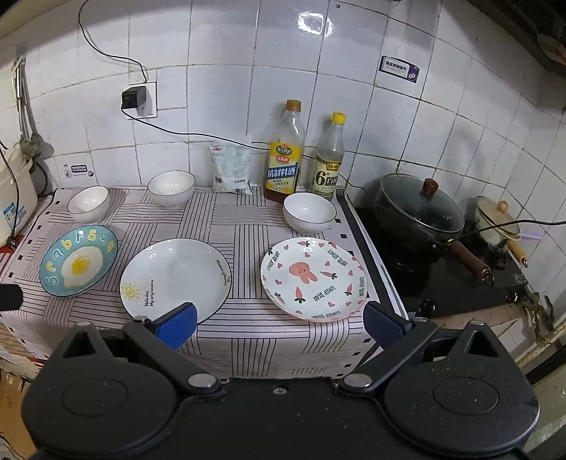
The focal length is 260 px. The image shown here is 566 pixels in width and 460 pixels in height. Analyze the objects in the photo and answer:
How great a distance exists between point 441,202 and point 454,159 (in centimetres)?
23.4

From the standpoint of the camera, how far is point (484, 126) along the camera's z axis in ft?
1.868

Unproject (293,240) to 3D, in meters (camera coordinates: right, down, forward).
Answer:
(0.036, -0.006, 0.538)

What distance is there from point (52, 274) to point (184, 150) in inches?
18.17

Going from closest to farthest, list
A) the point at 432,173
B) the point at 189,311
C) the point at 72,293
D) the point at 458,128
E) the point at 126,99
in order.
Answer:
the point at 189,311, the point at 72,293, the point at 126,99, the point at 458,128, the point at 432,173

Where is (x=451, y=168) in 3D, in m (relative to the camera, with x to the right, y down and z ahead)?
(0.578, -0.247, 0.690)

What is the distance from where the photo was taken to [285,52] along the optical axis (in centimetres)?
47.8

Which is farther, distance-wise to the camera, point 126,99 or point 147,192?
point 147,192

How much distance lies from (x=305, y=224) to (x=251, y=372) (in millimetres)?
332

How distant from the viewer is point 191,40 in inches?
17.18

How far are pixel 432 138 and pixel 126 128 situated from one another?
2.849 ft

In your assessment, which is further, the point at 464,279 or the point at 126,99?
the point at 464,279

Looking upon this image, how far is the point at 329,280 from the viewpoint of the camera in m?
0.499

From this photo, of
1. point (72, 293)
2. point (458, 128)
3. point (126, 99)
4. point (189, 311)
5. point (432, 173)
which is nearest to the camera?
point (189, 311)

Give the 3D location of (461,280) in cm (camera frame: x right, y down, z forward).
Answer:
(53.4, 10.7, 60.6)

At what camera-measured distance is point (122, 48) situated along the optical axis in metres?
0.414

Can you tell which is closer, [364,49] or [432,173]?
[364,49]

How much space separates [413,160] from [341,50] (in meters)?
0.390

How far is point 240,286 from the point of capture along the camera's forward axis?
47.9 cm

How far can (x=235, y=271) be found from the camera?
0.503 metres

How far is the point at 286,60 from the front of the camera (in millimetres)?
493

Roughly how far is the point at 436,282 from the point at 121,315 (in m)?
0.730

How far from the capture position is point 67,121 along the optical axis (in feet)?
1.703
